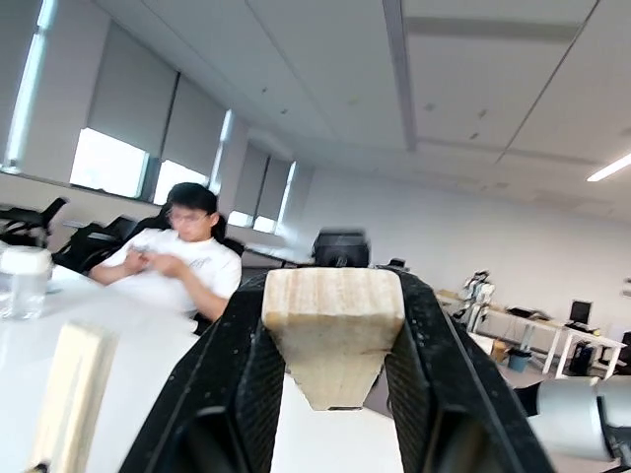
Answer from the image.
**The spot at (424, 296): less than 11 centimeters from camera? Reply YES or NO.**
YES

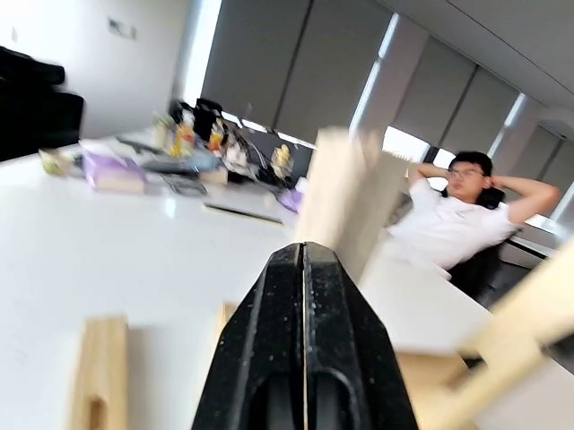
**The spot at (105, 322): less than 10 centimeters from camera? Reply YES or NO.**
NO

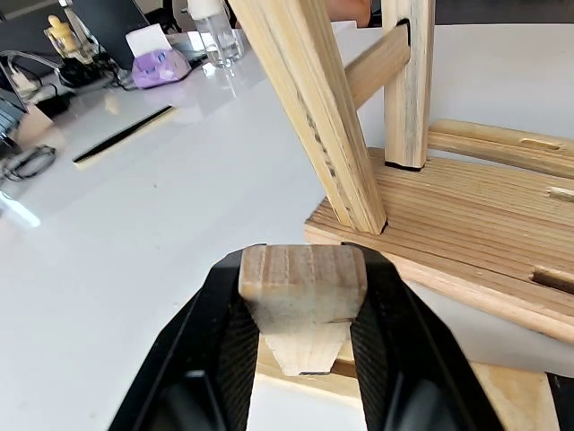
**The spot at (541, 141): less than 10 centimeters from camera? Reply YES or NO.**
NO

